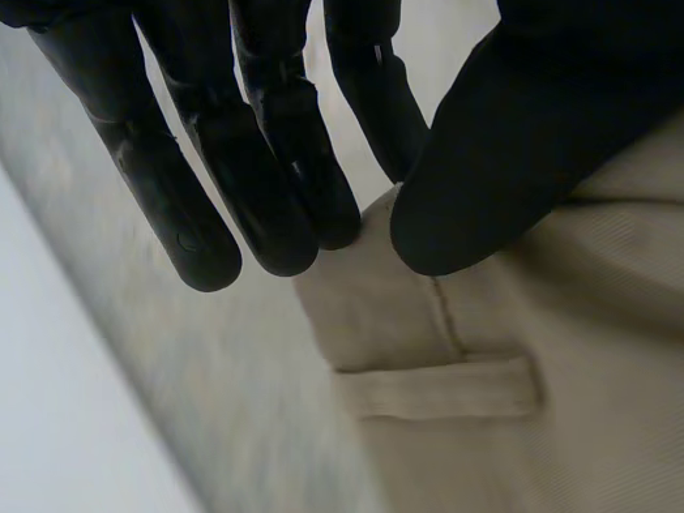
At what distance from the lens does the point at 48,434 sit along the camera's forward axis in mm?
510

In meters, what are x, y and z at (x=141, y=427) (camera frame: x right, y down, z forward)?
(-0.214, 0.183, 0.537)

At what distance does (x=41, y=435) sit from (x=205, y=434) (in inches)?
6.54

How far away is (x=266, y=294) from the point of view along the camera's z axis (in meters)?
0.538

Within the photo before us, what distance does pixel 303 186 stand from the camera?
13.4 cm

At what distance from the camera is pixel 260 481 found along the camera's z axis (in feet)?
1.587

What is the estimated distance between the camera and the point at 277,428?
49.4 cm

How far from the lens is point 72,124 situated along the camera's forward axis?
680 mm

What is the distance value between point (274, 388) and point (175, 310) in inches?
5.78

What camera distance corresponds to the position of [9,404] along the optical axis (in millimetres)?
516

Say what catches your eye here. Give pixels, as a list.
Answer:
- shorts (551, 419)

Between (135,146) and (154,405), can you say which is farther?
(154,405)

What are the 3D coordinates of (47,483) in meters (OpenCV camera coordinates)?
(-0.286, 0.221, 0.484)

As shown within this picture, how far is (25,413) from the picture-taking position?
0.515m

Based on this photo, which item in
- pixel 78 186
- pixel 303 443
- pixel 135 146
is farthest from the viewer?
pixel 78 186

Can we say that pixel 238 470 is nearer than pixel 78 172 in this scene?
Yes

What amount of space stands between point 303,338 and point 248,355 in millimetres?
61

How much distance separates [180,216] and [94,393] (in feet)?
1.680
